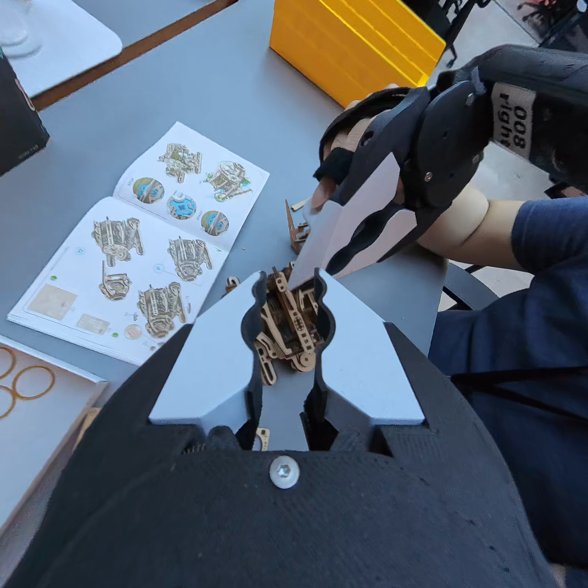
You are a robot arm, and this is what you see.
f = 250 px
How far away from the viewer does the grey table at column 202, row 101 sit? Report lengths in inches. About 14.7 in.
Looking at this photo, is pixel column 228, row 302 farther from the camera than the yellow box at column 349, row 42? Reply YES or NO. NO
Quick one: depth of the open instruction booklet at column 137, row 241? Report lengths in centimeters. The camera is 26.8 cm from the open instruction booklet at column 137, row 241.
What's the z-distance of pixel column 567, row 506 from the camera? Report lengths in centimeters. 22.8 cm.
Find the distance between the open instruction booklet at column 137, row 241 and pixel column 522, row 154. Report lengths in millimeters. About 323 mm.
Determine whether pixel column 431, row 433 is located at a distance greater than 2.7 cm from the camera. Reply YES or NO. YES
